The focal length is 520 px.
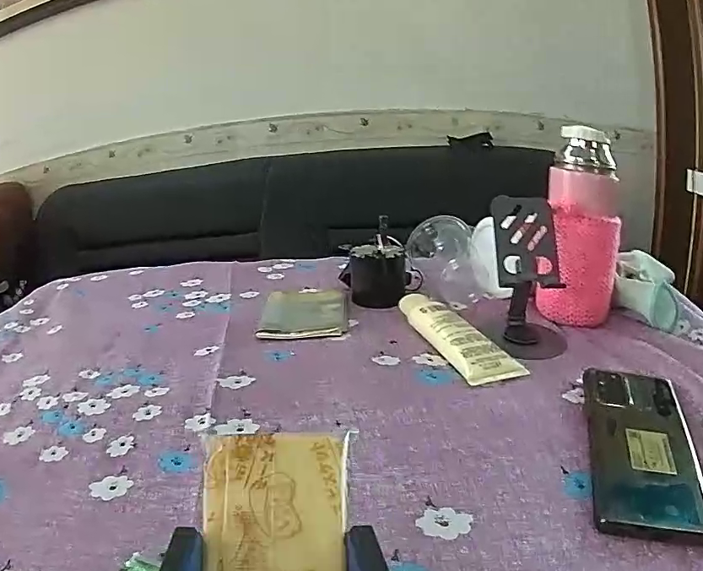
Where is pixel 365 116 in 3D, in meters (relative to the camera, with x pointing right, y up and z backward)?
(0.060, 0.563, -1.659)

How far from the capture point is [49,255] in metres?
1.515

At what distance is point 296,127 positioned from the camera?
1.677m

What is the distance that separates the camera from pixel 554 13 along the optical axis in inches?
60.05

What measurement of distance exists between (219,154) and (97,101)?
514 millimetres

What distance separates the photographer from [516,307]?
45.6 cm

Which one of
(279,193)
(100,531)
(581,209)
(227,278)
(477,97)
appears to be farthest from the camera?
(477,97)

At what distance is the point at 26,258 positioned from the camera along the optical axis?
160.0 centimetres

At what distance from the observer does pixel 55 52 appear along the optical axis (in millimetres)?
1588

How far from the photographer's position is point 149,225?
1.523m

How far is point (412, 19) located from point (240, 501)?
1750 mm

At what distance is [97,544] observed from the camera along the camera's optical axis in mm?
216

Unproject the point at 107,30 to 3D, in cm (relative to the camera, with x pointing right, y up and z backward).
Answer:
(-81.0, 97.4, -157.2)

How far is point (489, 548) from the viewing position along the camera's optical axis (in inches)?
8.48

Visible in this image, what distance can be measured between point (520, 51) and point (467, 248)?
4.493 ft

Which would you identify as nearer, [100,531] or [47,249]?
[100,531]

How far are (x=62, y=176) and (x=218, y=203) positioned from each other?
0.726 metres

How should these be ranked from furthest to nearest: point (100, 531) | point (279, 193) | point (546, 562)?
point (279, 193), point (100, 531), point (546, 562)

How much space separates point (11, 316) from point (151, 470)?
42.9 cm

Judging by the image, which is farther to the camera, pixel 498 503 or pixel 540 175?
pixel 540 175

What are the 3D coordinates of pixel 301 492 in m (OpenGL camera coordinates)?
(-0.011, -0.049, -0.116)

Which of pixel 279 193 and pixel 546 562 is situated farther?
pixel 279 193

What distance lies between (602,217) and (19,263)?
177.9 centimetres
